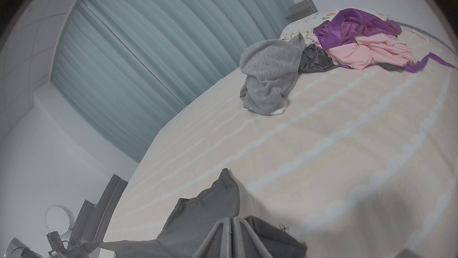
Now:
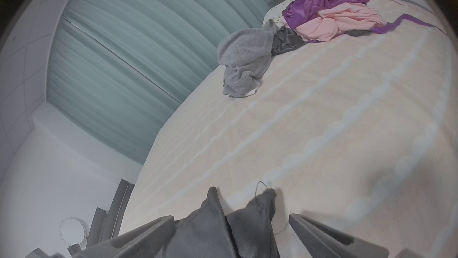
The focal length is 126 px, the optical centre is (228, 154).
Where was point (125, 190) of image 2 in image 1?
[116, 185]
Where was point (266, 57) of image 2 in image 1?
[293, 74]
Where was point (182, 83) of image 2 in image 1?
[188, 86]
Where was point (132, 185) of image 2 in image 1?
[124, 181]
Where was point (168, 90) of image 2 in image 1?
[174, 91]
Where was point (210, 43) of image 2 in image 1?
[223, 49]
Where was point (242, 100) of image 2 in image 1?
[266, 119]
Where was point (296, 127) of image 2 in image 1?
[340, 169]
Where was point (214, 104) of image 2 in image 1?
[228, 115]
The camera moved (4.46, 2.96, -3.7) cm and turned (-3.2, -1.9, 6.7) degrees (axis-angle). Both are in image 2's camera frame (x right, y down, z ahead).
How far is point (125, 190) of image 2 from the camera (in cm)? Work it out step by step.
In image 1: (116, 185)
Lens distortion: too large to triangulate
Estimated depth ≈ 180.2 cm
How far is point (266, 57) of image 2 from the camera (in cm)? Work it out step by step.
In image 1: (293, 74)
Lens distortion: too large to triangulate
Estimated depth ≈ 28.8 cm
